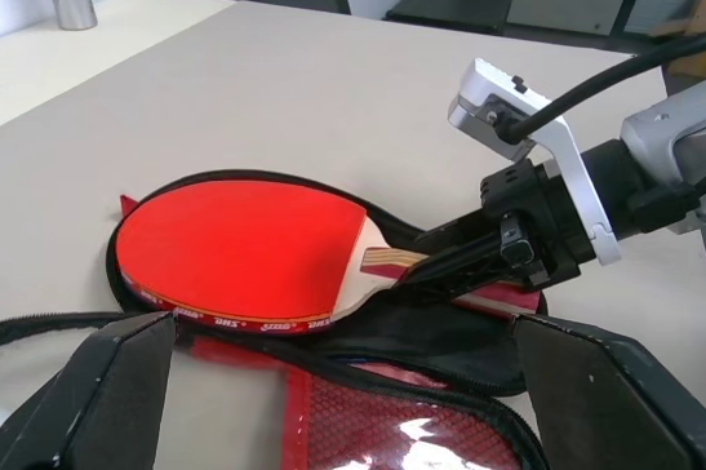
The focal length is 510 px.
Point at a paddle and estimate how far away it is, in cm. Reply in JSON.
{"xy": [240, 252], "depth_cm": 29.5}
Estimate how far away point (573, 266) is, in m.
0.243
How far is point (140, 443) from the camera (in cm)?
7.9
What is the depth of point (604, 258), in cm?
22.4
